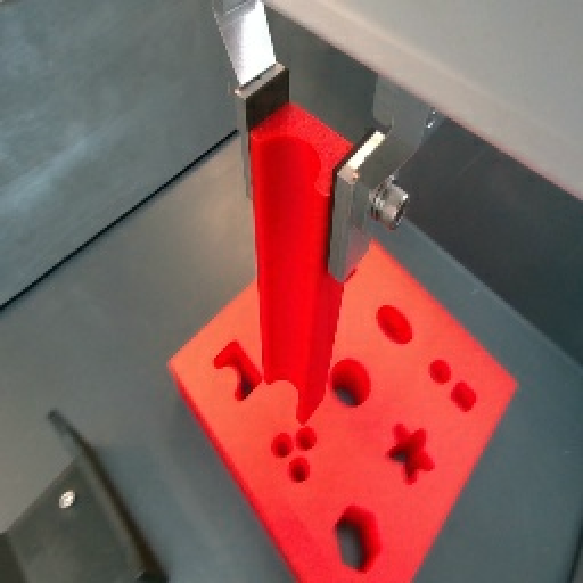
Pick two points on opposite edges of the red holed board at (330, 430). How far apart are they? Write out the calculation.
Physical size: about 23.0 cm
Edge pixels: (255, 506), (448, 313)
Apparent size = sqrt((448 - 255)^2 + (506 - 313)^2) = 273 px
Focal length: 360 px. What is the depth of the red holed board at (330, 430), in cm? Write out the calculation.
Depth = focal length * physical size / apparent size = 360 * 23.0 / 273 = 30.3 cm
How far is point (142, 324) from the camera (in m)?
0.386
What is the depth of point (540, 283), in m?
0.388
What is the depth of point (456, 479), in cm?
28.6
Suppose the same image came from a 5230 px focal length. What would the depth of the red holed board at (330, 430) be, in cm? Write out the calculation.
Depth = focal length * physical size / apparent size = 5230 * 23.0 / 273 = 440.6 cm
